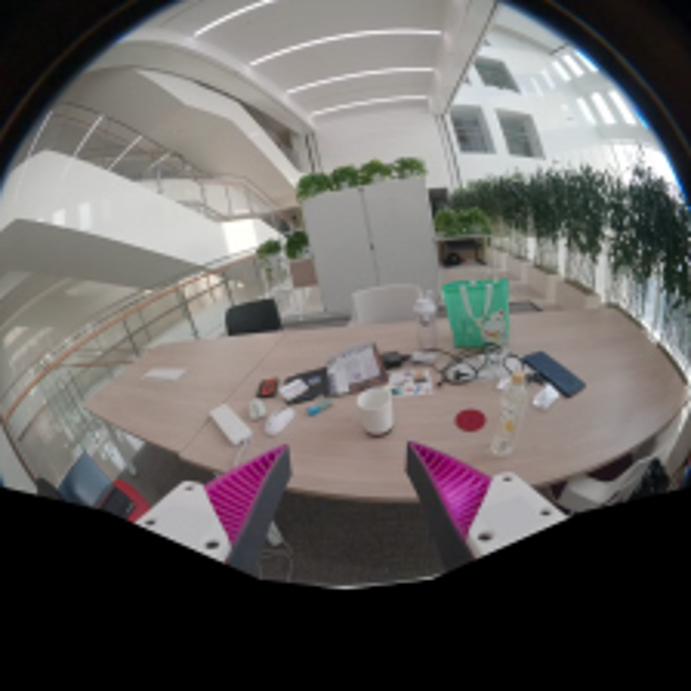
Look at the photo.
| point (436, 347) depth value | 107 centimeters. |
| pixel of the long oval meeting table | (217, 387) |
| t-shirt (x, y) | Not in frame. |
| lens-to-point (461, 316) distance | 99 centimeters. |
